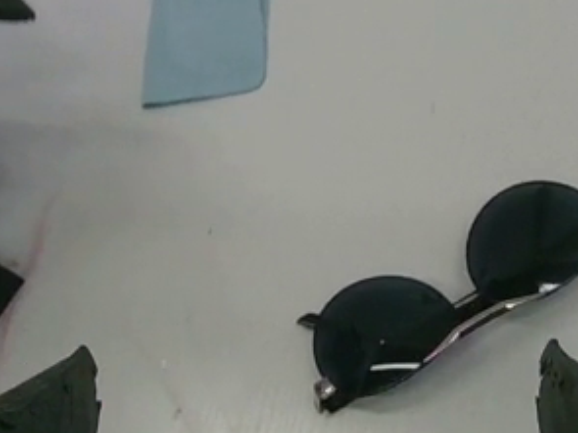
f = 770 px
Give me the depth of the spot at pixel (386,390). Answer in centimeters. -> 30.5 centimeters
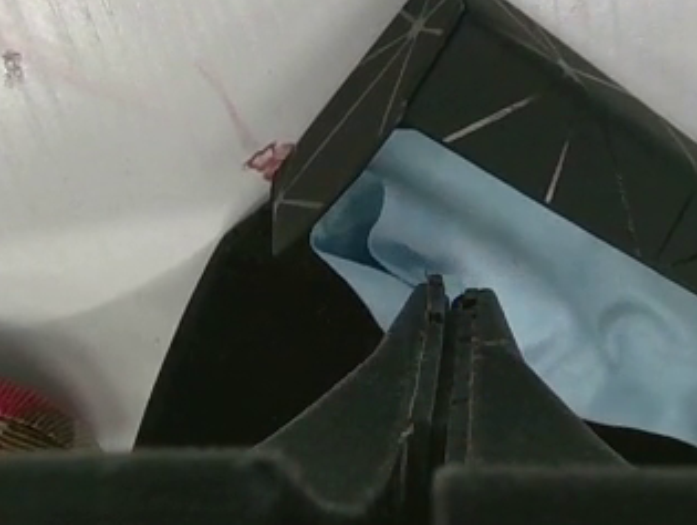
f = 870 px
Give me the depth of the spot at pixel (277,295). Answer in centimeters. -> 18.5 centimeters
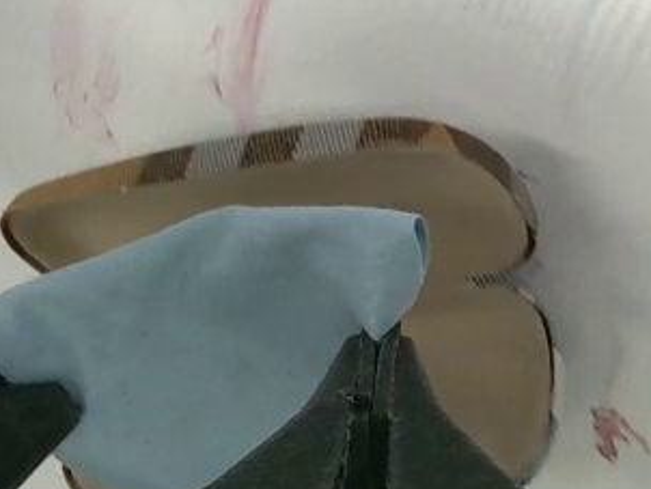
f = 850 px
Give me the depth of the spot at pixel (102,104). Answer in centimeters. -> 29.1 centimeters
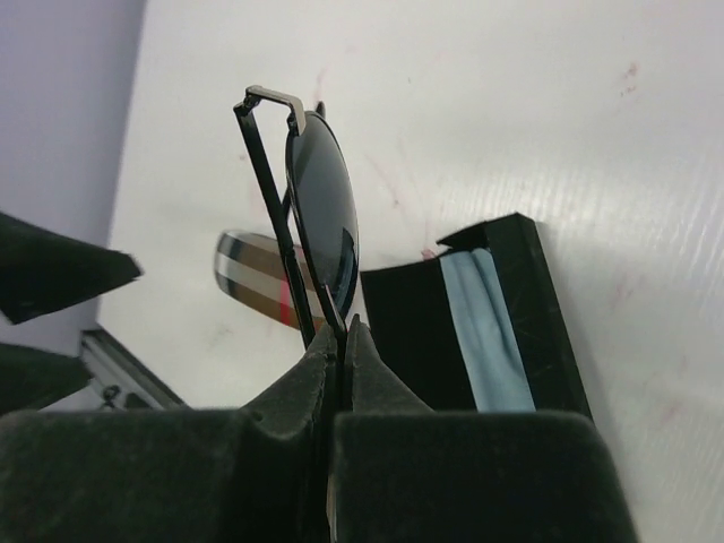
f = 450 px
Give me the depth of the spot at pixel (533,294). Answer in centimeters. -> 23.1 centimeters
